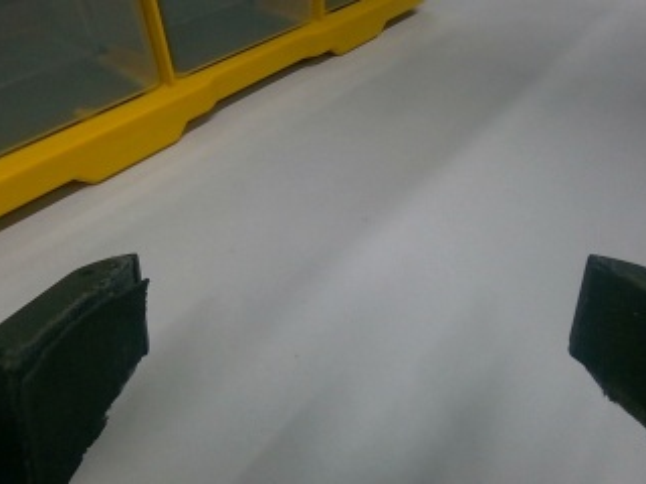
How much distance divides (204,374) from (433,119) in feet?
0.631

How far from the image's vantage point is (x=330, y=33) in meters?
0.294

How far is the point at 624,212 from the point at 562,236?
0.039 meters

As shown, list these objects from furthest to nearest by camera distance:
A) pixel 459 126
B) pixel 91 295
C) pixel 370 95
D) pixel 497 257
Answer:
pixel 370 95
pixel 459 126
pixel 497 257
pixel 91 295

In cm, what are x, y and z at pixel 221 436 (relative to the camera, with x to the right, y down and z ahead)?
(-3.2, 6.0, 13.5)

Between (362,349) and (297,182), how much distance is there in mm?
96

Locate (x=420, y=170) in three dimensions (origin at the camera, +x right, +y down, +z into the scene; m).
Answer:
(0.050, -0.037, 0.226)

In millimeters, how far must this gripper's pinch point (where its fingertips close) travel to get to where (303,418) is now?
57

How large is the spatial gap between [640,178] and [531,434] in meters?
0.160

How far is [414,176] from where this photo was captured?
0.731 feet

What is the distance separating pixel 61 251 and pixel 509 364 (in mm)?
184

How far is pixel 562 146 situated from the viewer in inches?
9.52

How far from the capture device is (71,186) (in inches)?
8.37

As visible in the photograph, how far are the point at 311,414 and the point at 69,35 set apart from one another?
0.592ft

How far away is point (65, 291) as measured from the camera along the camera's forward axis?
0.068 m

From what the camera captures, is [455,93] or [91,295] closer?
[91,295]

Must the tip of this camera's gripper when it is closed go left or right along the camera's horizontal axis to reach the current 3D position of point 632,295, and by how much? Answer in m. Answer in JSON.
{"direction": "right", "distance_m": 0.040}

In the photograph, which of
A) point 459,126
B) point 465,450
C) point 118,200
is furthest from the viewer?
point 459,126

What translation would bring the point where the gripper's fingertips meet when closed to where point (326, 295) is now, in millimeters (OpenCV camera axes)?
(-7, 13, 58)

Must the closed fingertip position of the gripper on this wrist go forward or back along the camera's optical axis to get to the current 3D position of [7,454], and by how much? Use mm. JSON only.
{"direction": "back", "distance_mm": 59}

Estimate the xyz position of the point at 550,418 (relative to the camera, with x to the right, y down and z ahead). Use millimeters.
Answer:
(73, 57, 140)

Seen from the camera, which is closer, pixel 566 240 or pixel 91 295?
pixel 91 295

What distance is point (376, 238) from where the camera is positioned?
19.3cm

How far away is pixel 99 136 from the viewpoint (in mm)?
200

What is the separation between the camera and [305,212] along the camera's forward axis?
0.669 feet

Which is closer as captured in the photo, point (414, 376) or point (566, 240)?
point (414, 376)

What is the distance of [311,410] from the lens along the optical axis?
14.1 centimetres
